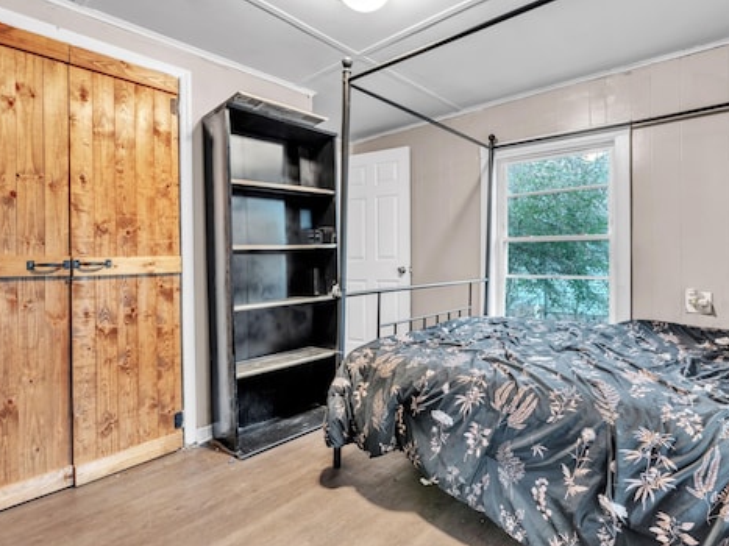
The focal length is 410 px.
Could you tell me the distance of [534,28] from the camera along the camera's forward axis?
7.12ft

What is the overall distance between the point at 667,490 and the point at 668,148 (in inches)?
87.4

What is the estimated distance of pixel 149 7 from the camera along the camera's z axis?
7.01 feet

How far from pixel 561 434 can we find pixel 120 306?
2.20m

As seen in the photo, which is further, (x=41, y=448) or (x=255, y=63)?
(x=255, y=63)

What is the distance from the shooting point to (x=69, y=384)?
218 centimetres

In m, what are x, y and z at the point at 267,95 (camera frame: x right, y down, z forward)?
(-0.67, -1.27, 2.96)

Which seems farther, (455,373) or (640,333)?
(640,333)

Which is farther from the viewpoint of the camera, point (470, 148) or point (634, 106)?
point (470, 148)

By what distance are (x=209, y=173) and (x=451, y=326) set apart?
171 cm

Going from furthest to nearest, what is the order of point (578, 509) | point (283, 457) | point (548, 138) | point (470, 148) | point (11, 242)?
1. point (470, 148)
2. point (548, 138)
3. point (283, 457)
4. point (11, 242)
5. point (578, 509)

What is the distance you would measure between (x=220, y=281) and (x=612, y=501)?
2.16 meters

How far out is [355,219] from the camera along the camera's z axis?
391cm

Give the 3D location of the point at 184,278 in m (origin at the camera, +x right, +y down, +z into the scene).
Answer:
(-1.04, 0.02, 2.56)

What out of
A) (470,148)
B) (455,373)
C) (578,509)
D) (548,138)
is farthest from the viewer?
(470,148)

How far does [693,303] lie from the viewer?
92.7 inches

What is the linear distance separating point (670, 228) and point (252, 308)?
2642 mm

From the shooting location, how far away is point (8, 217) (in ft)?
6.56

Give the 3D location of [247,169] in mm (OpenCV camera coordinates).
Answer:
(-759, -696, 2797)

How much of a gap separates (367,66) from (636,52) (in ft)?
5.54

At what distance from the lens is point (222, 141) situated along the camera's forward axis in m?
2.40

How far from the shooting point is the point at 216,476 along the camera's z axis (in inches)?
87.6

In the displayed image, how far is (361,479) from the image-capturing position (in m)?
2.11
